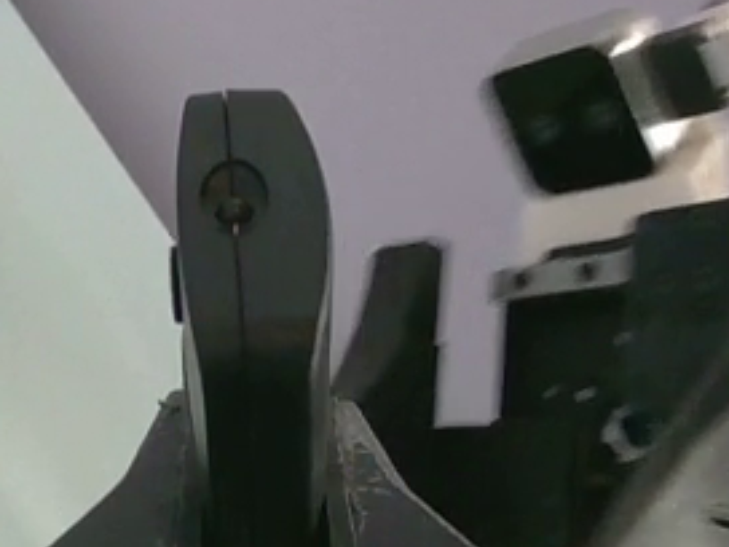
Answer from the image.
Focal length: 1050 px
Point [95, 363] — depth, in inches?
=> ~24.3 inches
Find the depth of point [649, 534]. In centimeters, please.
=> ~17.0 centimeters
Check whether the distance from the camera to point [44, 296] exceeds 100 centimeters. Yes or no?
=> no
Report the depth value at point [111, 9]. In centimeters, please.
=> ~86.3 centimeters
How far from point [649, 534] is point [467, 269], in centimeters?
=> ~63.9 centimeters
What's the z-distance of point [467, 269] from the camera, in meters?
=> ~0.806 meters
